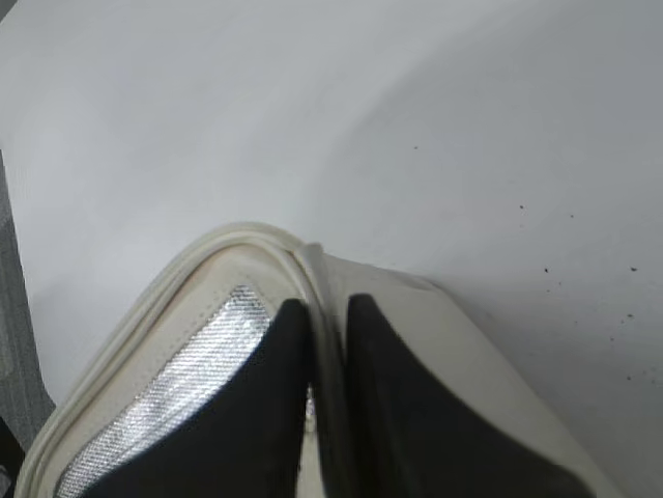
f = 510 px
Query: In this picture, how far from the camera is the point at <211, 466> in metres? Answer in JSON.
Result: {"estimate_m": 0.060}
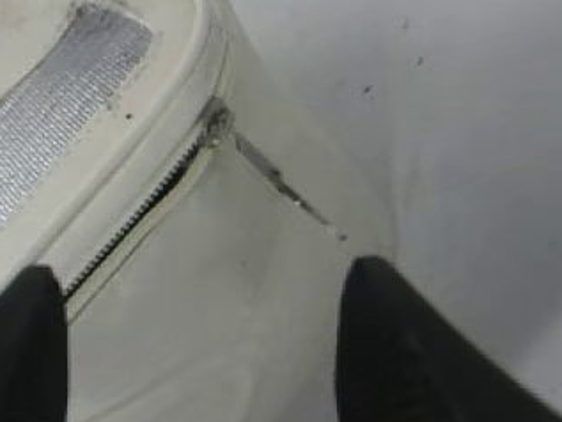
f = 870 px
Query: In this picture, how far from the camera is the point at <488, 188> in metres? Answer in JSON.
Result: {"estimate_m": 0.243}
